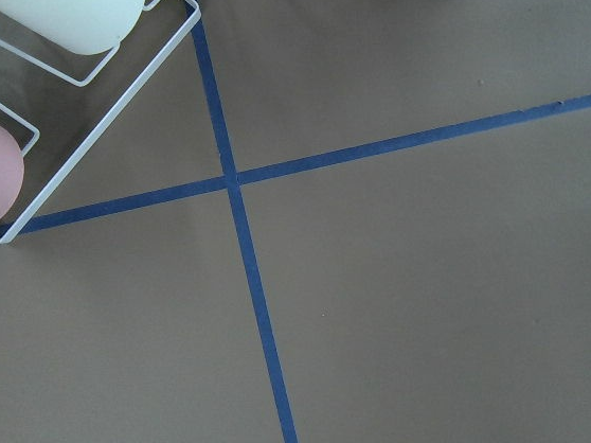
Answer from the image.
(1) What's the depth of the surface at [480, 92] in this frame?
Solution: Approx. 15.3 inches.
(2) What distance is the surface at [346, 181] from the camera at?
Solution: Approx. 15.0 inches.
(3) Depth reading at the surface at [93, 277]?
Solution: Approx. 14.5 inches.
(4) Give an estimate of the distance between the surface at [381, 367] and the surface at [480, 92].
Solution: Approx. 9.0 inches.
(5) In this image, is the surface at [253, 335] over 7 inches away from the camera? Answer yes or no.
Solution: Yes.
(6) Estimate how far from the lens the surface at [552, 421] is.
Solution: Approx. 15.4 inches.
